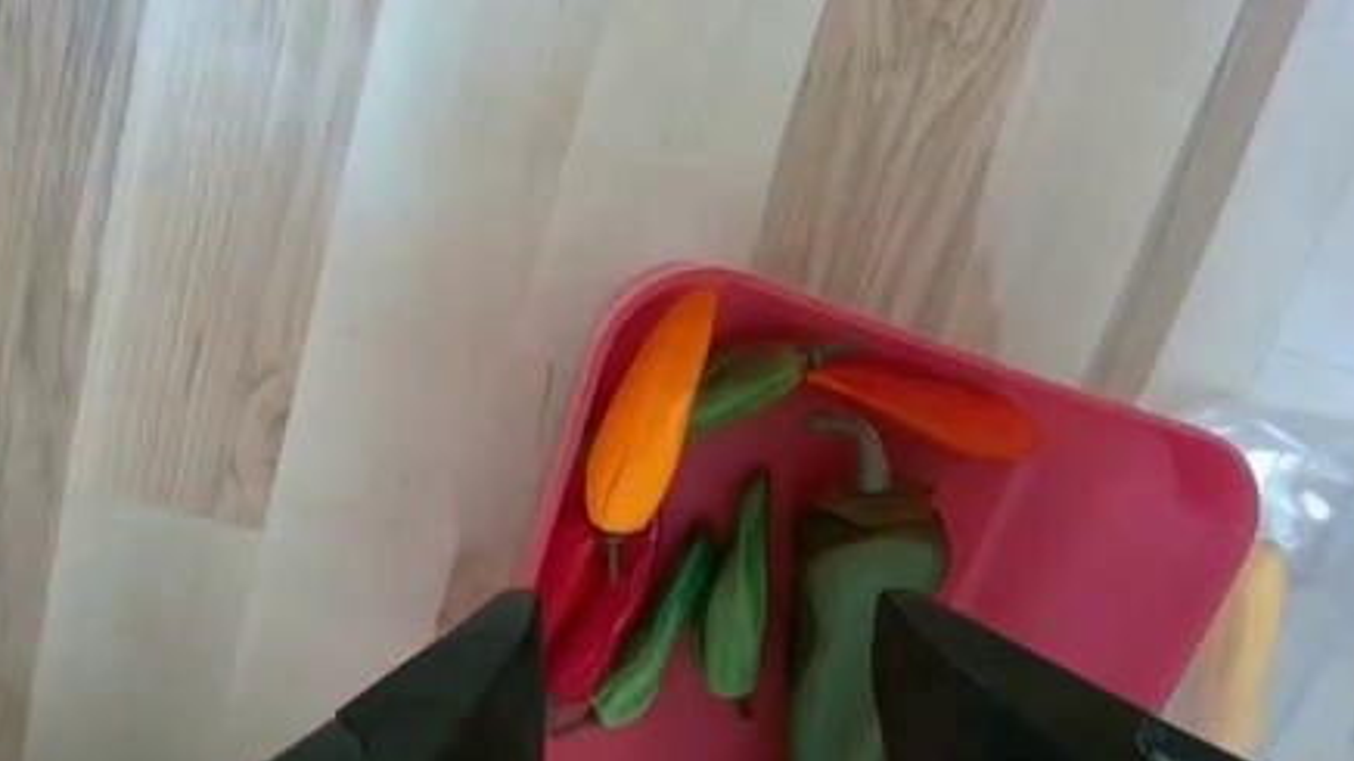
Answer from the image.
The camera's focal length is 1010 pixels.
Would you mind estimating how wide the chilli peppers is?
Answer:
17 mm
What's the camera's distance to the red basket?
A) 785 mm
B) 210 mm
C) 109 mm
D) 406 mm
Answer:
B) 210 mm
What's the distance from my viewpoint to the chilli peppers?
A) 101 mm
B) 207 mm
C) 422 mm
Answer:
B) 207 mm
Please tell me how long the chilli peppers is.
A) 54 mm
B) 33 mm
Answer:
A) 54 mm
